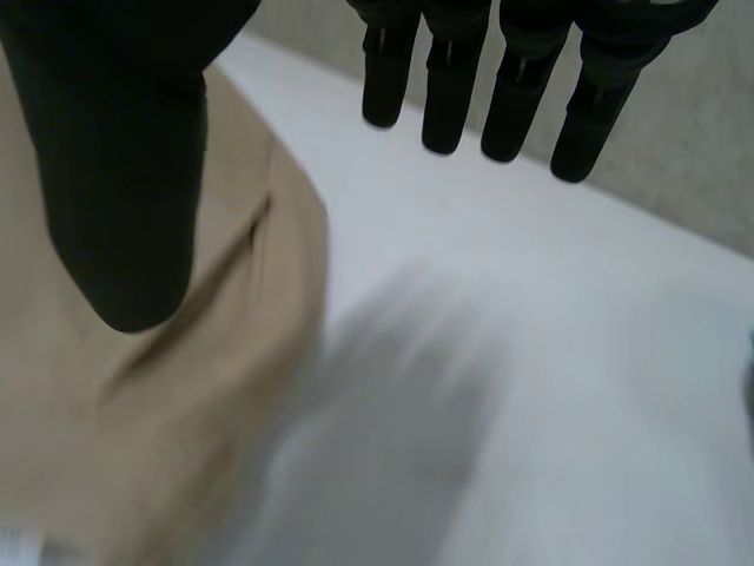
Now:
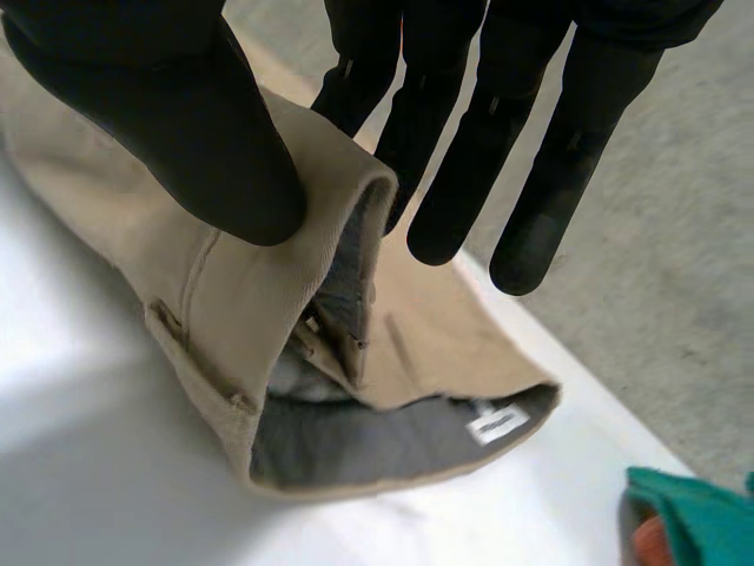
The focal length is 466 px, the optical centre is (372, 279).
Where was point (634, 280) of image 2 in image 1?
[717, 110]
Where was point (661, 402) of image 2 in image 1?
out of view
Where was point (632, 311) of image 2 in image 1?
[724, 148]
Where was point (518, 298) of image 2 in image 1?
[585, 179]
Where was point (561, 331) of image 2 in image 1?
[644, 199]
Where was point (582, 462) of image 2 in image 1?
[688, 346]
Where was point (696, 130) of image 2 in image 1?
out of view
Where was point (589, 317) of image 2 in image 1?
[673, 172]
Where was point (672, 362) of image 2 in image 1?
out of view
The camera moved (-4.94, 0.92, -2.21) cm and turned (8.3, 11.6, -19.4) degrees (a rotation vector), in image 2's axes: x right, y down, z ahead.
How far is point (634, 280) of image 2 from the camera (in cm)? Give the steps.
Match in image 1: (717, 110)
Lens distortion: small
With the camera's turn undone = (717, 110) rotated by (-8.3, -11.6, 19.4) degrees = (604, 288)
Disparity in x = 604 - 634 = -30 px
Pixels from centre = 604 - 372 = 232 px
Depth = (focal length * move right - pixels from centre * move ahead) / disparity = (466 * (-4.94) - 232 * (-2.21)) / (-30) = (-2302.04 - (-512.72)) / (-30) = -1789.32 / (-30) = 59.6 cm
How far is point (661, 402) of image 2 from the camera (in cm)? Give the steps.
Match in image 1: out of view, so can't triangulate
Depth ≈ 61.0 cm
